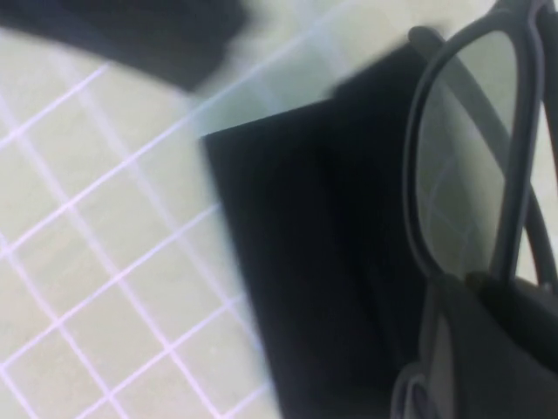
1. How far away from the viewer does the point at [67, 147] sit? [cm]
The point at [67, 147] sits 28.7 cm from the camera.
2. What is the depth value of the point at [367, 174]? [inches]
The range from the camera to the point at [367, 174] is 10.9 in.
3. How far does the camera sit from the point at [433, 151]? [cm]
The camera is separated from the point at [433, 151] by 27.9 cm.
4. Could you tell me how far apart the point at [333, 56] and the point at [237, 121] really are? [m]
The estimated distance from the point at [237, 121] to the point at [333, 56] is 0.061 m.
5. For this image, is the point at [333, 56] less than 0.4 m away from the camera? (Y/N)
Y.
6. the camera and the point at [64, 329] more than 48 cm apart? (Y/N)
N.
